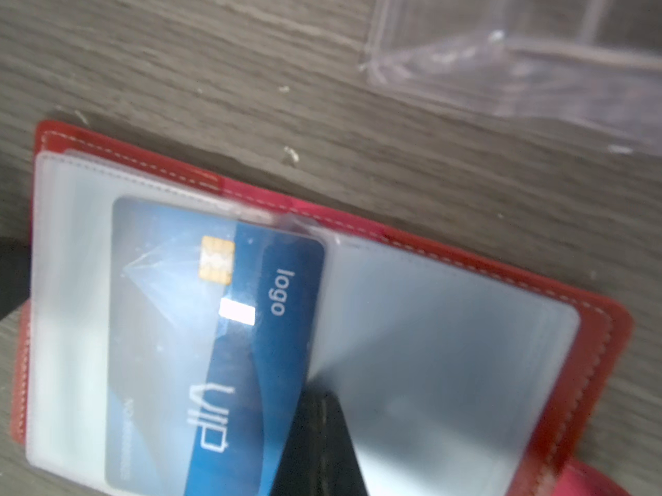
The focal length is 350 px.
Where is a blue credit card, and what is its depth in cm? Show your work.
Location: (216, 282)
Edges: (109, 347), (304, 378)
Apparent span = sqrt((304 - 109)^2 + (378 - 347)^2) = 197 px
Physical span: about 5.7 cm
Distance = focal length * physical span / apparent span = 350 * 5.7 / 197 = 10.1 cm
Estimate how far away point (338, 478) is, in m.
0.07
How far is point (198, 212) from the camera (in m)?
0.09
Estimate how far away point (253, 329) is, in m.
0.09
